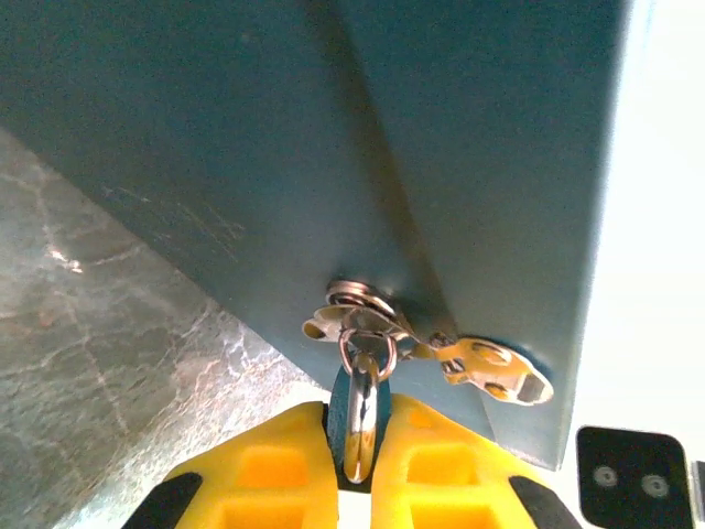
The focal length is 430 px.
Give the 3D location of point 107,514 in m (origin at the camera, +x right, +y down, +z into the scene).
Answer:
(-0.046, 0.047, 0.082)

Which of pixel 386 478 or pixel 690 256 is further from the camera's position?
pixel 690 256

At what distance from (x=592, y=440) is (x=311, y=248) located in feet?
0.622

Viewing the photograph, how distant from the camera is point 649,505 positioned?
17.3 centimetres

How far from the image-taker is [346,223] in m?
0.058

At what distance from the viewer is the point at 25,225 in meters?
0.064

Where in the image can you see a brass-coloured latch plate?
(495, 369)

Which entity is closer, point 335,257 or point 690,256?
point 335,257

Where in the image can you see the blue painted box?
[331,143]

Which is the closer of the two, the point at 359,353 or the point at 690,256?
the point at 359,353

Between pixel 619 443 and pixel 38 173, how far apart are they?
0.224 m

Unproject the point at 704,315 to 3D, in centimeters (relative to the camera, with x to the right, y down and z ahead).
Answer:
(41.0, 5.7, 49.2)

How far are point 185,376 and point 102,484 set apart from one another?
0.079 feet

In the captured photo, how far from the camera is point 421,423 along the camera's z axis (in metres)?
0.081

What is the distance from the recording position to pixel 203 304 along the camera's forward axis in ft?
0.315

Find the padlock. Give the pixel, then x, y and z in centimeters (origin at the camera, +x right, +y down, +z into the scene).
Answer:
(360,435), at (0.2, 2.7, 6.9)

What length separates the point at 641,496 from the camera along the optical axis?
0.575 feet

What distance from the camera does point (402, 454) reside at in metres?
0.069

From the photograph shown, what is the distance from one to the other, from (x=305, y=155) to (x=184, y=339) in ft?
0.198

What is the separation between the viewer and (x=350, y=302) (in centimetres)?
7.1
